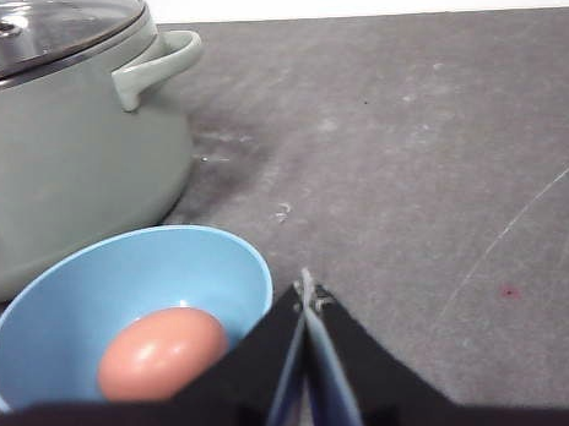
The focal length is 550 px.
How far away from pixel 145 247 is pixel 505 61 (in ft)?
1.410

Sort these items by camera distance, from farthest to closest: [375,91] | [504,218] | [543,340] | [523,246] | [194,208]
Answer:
[375,91], [194,208], [504,218], [523,246], [543,340]

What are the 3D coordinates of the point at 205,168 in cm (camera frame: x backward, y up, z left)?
(-46.0, 3.7, 6.6)

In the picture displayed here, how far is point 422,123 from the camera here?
0.470 metres

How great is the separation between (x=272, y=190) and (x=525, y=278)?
191mm

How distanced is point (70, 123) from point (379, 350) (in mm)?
252

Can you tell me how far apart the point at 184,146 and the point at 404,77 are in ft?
0.896

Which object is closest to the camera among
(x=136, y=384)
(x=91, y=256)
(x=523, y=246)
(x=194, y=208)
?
(x=136, y=384)

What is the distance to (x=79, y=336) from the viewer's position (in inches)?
11.00

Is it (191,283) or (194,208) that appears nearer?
(191,283)

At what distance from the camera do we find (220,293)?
0.958ft

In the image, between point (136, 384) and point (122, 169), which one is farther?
point (122, 169)

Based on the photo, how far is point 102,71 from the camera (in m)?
0.308

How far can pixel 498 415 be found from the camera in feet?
0.189

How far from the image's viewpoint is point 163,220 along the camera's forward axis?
40.2 centimetres

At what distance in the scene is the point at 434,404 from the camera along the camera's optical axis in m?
0.078

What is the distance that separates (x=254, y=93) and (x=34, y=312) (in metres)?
0.372

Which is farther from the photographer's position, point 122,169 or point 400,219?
point 400,219

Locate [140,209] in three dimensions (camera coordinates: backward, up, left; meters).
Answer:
(-0.351, 0.002, 0.090)

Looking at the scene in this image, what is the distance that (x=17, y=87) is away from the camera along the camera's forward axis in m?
0.279

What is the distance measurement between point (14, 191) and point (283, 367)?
0.247 m

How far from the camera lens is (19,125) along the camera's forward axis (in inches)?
11.16

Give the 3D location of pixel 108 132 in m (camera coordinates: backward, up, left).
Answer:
(-0.318, 0.046, 0.100)
